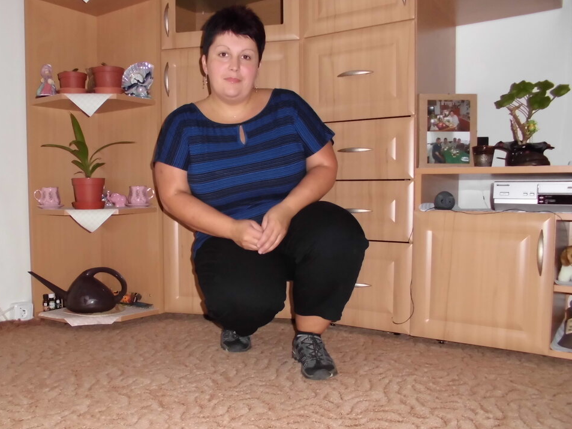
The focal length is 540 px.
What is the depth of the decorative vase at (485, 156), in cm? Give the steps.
Endpoints: (472, 156), (494, 156)
True span ≈ 6.8 cm
Span in the image = 494 - 472 = 22 px
Depth = focal length · true span / span in the image = 540 · 6.8 / 22 = 166.9 cm
